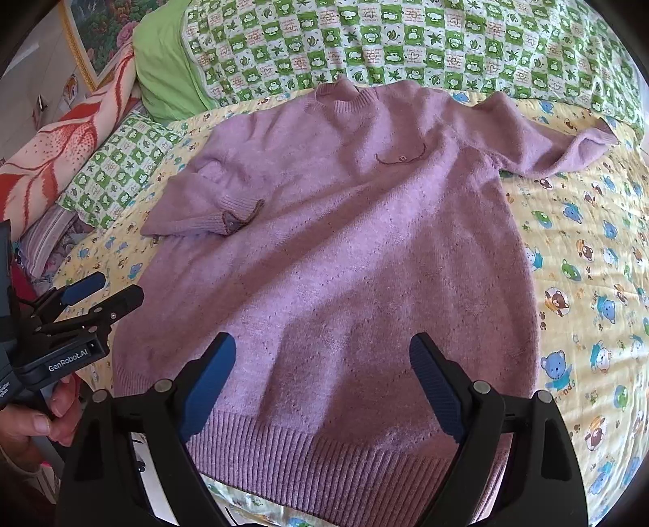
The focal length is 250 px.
Query: From the camera's point of view, which is nearer: pixel <418, 340> or pixel <376, 255>?
Result: Pixel <418, 340>
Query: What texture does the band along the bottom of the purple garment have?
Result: Ribbed
Query: Is the hem at pixel <324, 458> less than 0.06 m out from the lens? Reply YES or NO.
Result: NO
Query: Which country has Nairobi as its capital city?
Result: Nairobi is the capital city of Kenya.
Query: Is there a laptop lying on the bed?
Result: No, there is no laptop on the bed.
Query: What's the depth of pixel <375, 202> in this frame, in m?
Result: 0.244 m
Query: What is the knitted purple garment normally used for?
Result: It is worn on the upper body to keep warm.
